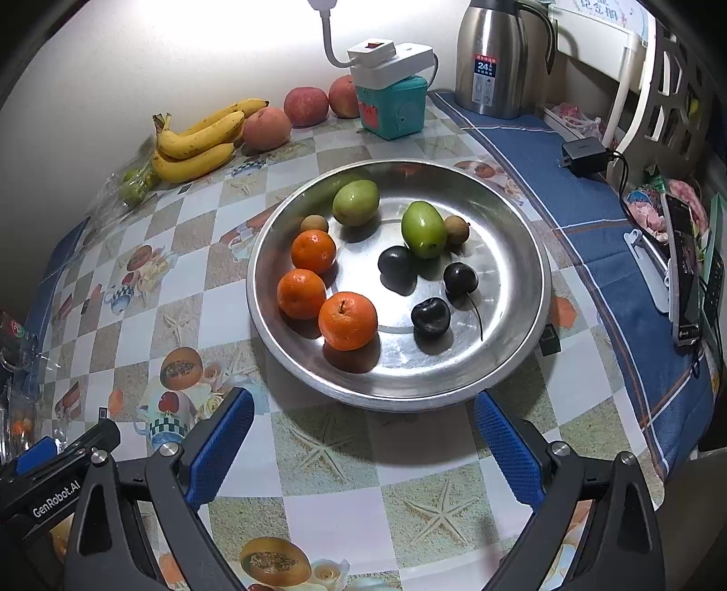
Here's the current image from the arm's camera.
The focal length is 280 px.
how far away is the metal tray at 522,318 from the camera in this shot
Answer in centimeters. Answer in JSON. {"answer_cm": 17.4}
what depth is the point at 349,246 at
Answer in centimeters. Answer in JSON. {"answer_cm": 23.9}
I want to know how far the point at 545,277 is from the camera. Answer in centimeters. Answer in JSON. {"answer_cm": 16.9}
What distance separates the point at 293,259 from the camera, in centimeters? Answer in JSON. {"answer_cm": 21.2}
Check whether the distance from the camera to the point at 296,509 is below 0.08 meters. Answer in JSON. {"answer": false}
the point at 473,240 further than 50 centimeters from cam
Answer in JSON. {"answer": false}
